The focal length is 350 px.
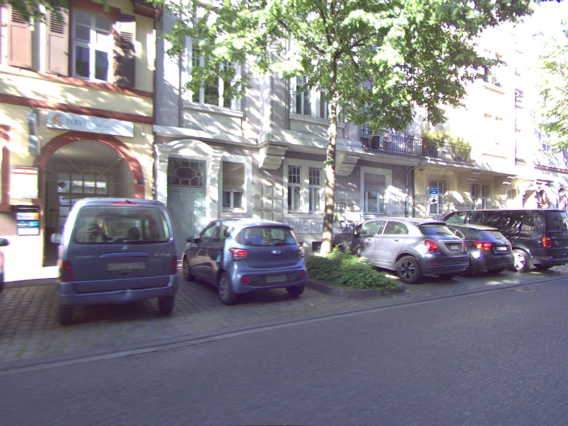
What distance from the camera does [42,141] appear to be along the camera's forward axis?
9.76m

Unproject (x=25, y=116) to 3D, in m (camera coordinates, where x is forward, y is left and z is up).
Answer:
(8.72, 6.58, 2.36)

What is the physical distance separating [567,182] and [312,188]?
24482mm

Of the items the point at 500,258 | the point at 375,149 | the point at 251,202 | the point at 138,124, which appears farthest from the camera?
the point at 375,149

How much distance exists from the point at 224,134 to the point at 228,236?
703 centimetres

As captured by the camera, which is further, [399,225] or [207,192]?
[207,192]

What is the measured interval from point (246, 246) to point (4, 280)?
5491 millimetres

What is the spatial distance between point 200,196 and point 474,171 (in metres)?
17.0

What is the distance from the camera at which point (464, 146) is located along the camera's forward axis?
773 inches

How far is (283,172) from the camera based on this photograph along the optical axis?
14.1m

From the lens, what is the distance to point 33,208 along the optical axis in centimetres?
965

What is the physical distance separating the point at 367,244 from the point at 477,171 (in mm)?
15255

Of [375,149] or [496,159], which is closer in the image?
[375,149]

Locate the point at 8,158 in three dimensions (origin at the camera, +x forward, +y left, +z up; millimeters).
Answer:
(9378, 7552, 1432)

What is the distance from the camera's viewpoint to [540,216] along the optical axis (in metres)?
10.8

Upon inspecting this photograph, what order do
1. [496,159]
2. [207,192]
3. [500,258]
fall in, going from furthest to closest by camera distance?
1. [496,159]
2. [207,192]
3. [500,258]

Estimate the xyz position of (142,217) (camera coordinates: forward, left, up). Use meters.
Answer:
(5.29, 2.17, -0.07)

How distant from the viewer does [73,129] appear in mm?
10191

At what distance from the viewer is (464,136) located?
19.8 metres

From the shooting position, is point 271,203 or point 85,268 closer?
point 85,268

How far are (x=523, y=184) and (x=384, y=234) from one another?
64.7 feet

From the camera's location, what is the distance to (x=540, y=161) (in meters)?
25.4

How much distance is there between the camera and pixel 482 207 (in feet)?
72.5
